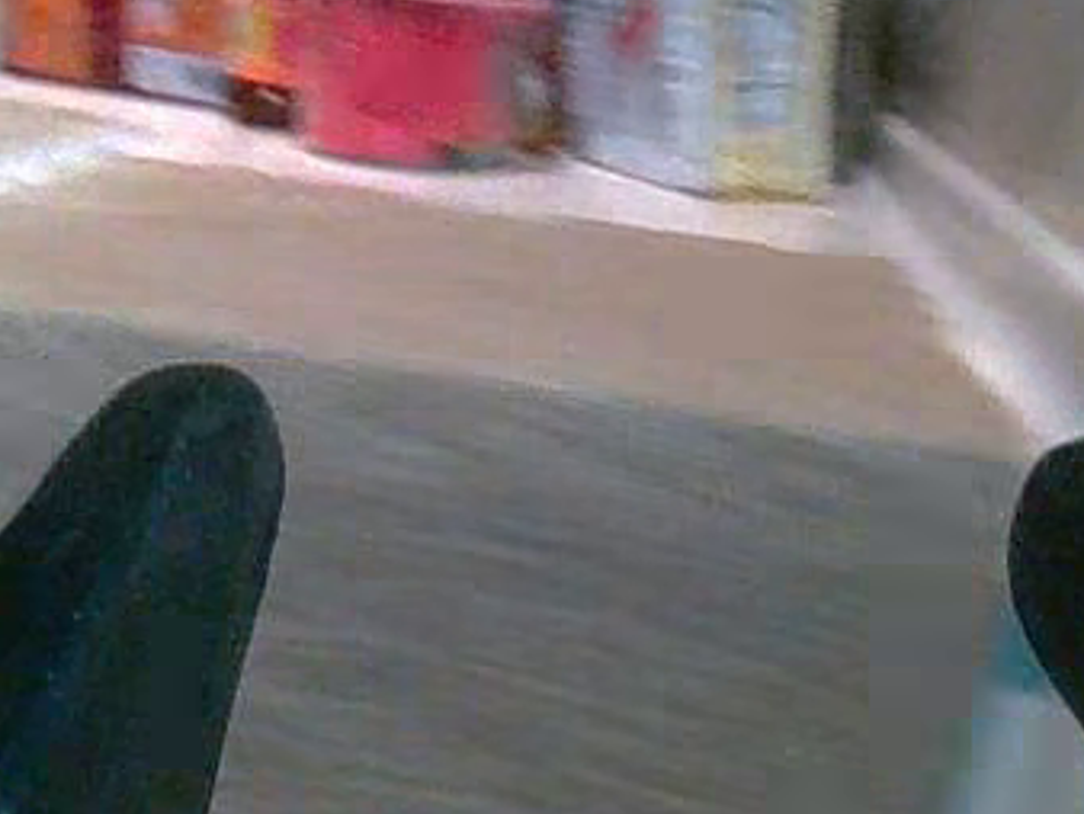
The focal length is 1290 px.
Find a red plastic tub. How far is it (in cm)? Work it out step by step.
Position in the image: (380, 91)
Edges: (299, 61), (535, 90)
Apparent size = √((535 - 299)² + (90 - 61)²) = 238 px
True size ≈ 10.9 cm
Depth = focal length × true size / apparent size = 1290 × 10.9 / 238 = 59.1 cm
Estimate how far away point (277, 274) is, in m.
0.363
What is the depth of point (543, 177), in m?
0.623
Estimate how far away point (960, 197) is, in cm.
51.1
